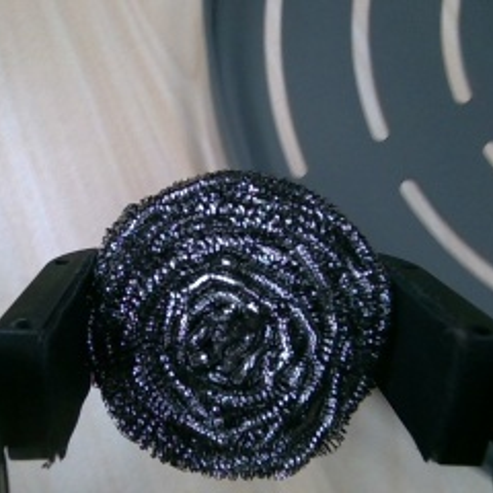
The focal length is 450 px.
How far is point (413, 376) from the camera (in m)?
0.073
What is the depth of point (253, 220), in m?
0.070
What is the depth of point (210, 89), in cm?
21.0
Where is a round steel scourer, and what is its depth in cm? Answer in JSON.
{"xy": [237, 329], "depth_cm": 6.8}
